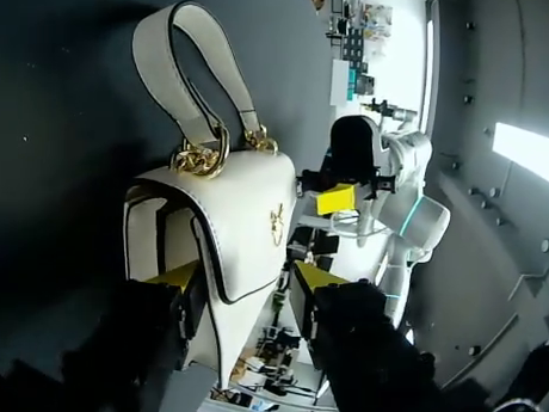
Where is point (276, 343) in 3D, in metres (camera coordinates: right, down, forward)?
(0.111, 2.999, 4.940)

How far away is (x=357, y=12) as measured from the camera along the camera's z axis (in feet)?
11.94

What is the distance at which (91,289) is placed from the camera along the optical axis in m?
0.10

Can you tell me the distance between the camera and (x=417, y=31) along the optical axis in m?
3.49

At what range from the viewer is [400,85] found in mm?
4165

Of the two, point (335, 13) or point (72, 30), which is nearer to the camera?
point (72, 30)

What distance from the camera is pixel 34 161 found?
2.43 inches

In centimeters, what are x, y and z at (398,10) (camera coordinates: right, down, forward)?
(258.0, -364.8, 337.9)

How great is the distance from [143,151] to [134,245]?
5.3 cm

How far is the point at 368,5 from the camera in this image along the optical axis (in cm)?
350.3

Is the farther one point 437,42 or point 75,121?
point 437,42

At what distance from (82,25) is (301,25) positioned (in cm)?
50.1

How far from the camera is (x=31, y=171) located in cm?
6.1

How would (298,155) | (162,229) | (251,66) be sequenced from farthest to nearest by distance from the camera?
(298,155)
(251,66)
(162,229)

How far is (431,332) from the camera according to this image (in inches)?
158.39

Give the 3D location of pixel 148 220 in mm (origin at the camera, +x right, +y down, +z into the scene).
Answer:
(-62, 8, 114)

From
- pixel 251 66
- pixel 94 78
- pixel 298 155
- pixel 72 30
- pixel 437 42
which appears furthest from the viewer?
pixel 437 42

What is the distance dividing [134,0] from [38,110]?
75 mm

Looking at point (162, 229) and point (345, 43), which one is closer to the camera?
point (162, 229)

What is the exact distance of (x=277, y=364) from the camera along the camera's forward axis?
15.125 ft

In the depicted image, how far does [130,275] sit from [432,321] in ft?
18.89

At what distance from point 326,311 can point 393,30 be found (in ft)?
17.77

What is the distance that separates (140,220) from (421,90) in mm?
5480
